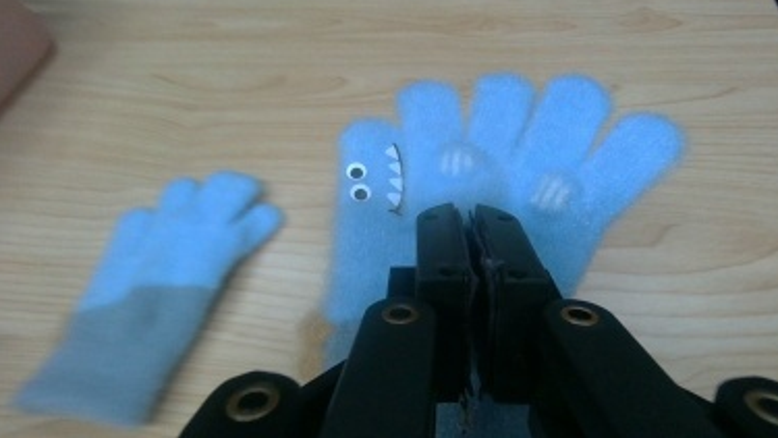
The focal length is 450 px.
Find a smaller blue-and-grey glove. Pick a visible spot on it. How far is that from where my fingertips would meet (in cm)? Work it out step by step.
Where the fingertips would meet: pixel (453, 250), depth ≈ 11.2 cm
Smaller blue-and-grey glove: pixel (150, 287), depth ≈ 20.6 cm
Forward = object depth − fingertip depth = 20.6 − 11.2 = 9.4 cm
Right of the fingertips ≈ -13.2 cm
Down from the fingertips ≈ 2.3 cm
Total distance = √(forward² + right² + down²) = √(9.4² + (-13.2)² + 2.3²) = 16.4 cm
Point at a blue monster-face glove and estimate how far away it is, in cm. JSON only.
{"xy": [509, 140], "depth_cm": 23.0}
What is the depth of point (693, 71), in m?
0.268
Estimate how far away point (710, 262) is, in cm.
20.3
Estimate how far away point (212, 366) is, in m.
0.198
